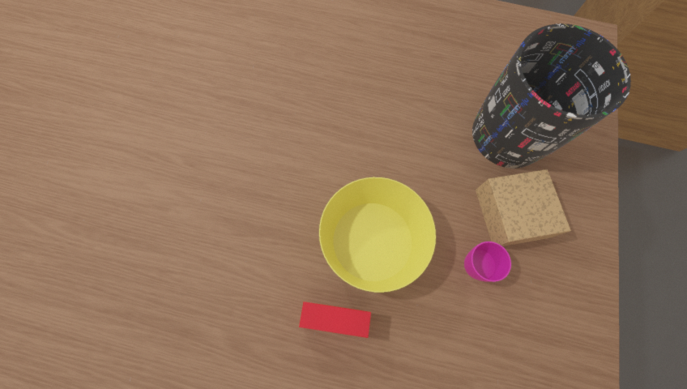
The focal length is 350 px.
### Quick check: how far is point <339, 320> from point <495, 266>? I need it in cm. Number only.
23.0

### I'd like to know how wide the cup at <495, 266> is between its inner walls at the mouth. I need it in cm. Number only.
4.8

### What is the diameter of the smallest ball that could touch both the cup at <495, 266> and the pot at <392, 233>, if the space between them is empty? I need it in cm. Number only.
5.6

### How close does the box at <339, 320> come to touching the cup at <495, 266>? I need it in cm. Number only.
14.3

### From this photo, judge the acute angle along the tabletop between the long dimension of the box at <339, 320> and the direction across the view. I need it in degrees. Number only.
8

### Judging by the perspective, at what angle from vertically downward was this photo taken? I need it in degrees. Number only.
18

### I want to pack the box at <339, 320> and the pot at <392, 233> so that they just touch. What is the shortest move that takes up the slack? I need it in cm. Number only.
2.6

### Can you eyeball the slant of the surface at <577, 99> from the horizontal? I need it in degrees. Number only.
88

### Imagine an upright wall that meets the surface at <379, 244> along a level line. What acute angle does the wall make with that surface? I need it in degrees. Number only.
90

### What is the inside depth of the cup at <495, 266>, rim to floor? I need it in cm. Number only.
3.5

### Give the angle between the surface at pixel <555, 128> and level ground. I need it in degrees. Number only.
90

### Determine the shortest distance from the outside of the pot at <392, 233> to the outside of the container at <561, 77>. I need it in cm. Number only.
14.3

